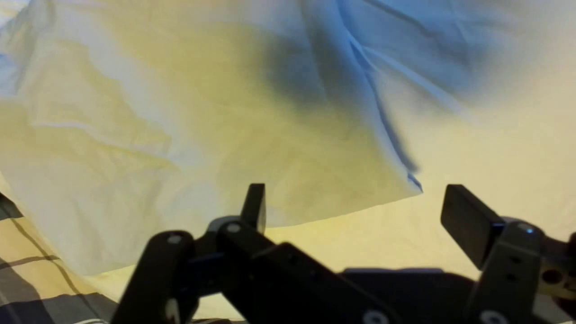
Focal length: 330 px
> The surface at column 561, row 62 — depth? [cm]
The depth is 21.8 centimetres.
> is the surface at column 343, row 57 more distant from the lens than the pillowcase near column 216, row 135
no
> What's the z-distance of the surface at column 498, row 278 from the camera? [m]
It's roughly 0.083 metres from the lens.
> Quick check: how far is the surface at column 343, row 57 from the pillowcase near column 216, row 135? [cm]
Around 11.4 centimetres, point to point.
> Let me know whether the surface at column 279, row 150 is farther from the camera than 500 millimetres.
no
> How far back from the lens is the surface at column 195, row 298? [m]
It's 0.113 metres away.
